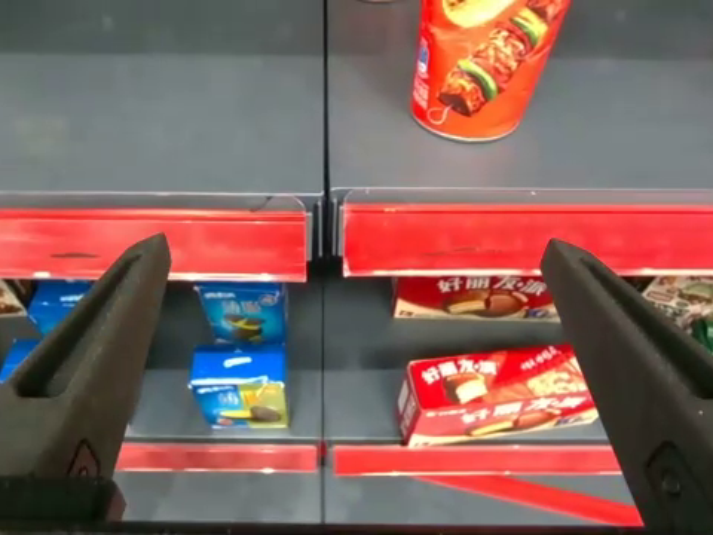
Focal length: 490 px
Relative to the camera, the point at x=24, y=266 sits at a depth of 254 millimetres.
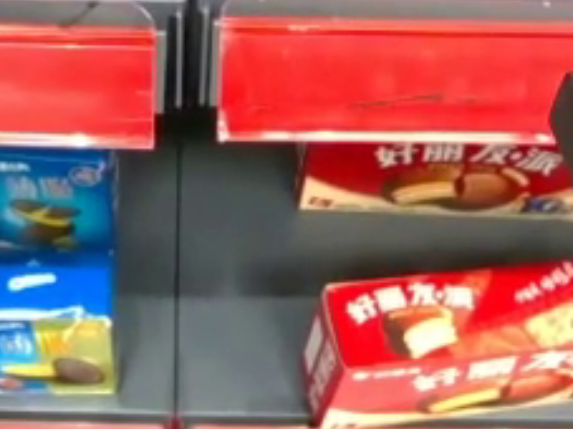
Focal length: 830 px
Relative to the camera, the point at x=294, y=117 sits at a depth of 259 millimetres.
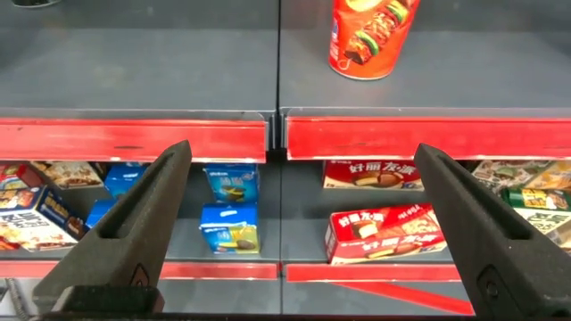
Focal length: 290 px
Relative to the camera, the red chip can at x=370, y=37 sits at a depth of 246 millimetres.
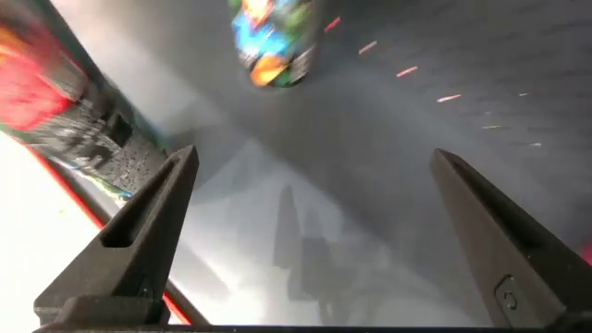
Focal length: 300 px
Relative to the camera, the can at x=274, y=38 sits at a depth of 285 millimetres.
